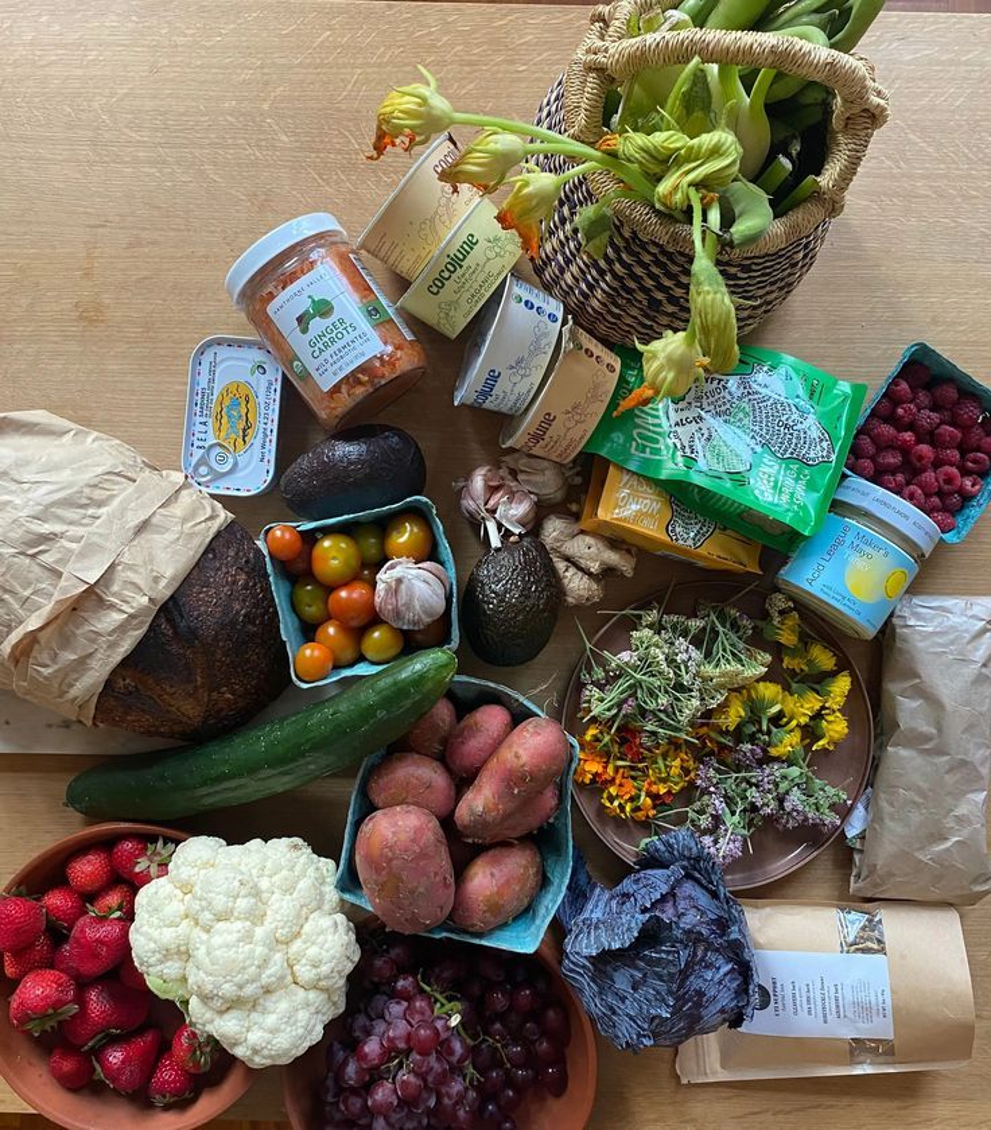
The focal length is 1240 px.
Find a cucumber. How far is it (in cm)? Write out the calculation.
Location: (268, 748)
Endpoints: (82, 812), (457, 667)
Apparent size = √((457 - 82)² + (812 - 667)²) = 402 px
Actual size ≈ 25.3 cm
Distance from the camera = focal length · actual size / apparent size = 1240 · 25.3 / 402 = 78.0 cm
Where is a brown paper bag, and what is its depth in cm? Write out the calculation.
Location: (846, 994)
Endpoints: (679, 1048), (967, 965)
Apparent size = √((967 - 679)² + (1048 - 965)²) = 300 px
Actual size ≈ 20.1 cm
Distance from the camera = focal length · actual size / apparent size = 1240 · 20.1 / 300 = 83.1 cm
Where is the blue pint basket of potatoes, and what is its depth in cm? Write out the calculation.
Location: (439, 837)
Endpoints: (434, 936), (496, 683)
Apparent size = √((496 - 434)² + (936 - 683)²) = 260 px
Actual size ≈ 16.1 cm
Distance from the camera = focal length · actual size / apparent size = 1240 · 16.1 / 260 = 76.8 cm
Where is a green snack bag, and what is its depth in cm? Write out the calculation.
Location: (741, 443)
Endpoints: (595, 430), (848, 451)
Apparent size = √((848 - 595)² + (451 - 430)²) = 254 px
Actual size ≈ 16.5 cm
Distance from the camera = focal length · actual size / apparent size = 1240 · 16.5 / 254 = 80.6 cm
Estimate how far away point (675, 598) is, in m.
0.859
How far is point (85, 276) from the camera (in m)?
0.848
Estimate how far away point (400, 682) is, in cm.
74.5
